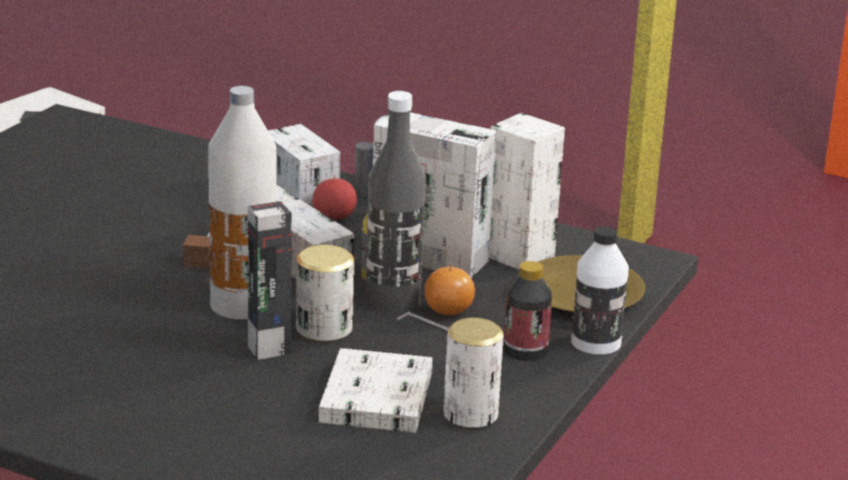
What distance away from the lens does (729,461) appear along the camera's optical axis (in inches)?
148.61

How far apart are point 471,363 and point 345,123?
324.3 centimetres

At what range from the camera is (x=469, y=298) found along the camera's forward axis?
2.453 metres

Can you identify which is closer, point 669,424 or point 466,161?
point 466,161

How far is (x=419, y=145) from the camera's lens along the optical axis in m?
2.525

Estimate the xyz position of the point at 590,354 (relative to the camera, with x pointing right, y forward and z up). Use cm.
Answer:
(21.9, 239.2, -15.0)

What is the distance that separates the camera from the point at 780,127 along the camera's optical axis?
5.467 m

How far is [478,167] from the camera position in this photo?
8.224 ft

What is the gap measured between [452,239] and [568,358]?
11.09 inches

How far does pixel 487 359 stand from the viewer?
2.170 meters

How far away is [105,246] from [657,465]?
1.536 metres

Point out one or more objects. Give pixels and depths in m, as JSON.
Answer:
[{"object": "box", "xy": [525, 190], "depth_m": 2.552}]

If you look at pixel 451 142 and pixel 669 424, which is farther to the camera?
pixel 669 424

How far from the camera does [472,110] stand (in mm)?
5494

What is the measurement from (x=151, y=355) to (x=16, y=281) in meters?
0.287

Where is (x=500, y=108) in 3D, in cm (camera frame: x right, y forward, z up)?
(23.2, 551.8, 39.8)

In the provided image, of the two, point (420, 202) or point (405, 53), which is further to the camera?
point (405, 53)

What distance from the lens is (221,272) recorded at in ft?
7.942
